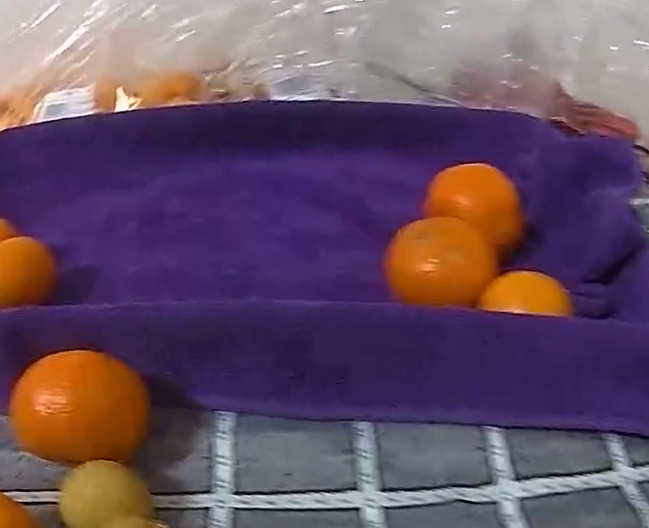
- Report the depth value at the large orange seen at (x=81, y=405).
- 145 millimeters
- Are the camera and the spot at (x=344, y=519) less than 100 millimeters apart? Return a boolean.
- false
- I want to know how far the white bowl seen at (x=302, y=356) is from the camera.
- not in this picture
- Give the 3D distance separating the spot at (x=366, y=462) and the spot at (x=438, y=419).
- 27 millimeters
- Are the camera and the purple towel seen at (x=263, y=216) more than 140 millimeters apart? Return a boolean.
- true
